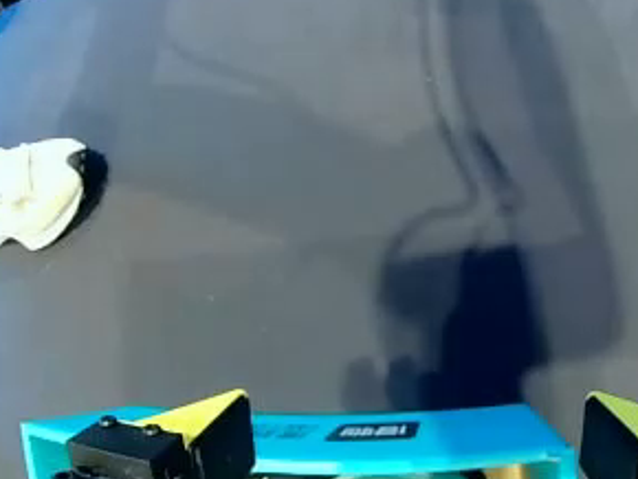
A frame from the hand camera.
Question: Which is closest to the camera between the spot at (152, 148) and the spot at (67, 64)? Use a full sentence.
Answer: Of the spot at (152, 148) and the spot at (67, 64), the lower depth value goes to the spot at (152, 148).

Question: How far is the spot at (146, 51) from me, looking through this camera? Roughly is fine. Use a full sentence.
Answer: Measured from the camera, the spot at (146, 51) is 51 cm away.

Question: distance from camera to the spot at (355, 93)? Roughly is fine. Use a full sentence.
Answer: From the viewpoint of this photo, the spot at (355, 93) is 41 cm away.

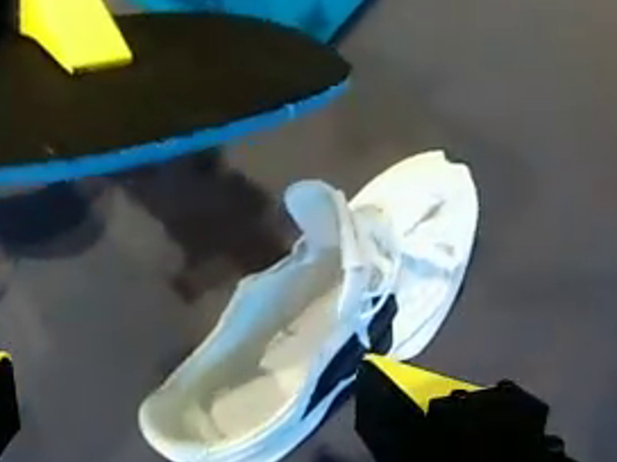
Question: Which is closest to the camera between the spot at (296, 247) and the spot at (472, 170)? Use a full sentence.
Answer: Of the spot at (296, 247) and the spot at (472, 170), the lower depth value goes to the spot at (296, 247).

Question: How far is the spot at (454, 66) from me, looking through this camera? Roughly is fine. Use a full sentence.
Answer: Measured from the camera, the spot at (454, 66) is 43 cm away.

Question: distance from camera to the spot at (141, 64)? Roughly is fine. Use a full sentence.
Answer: From the viewpoint of this photo, the spot at (141, 64) is 13 cm away.

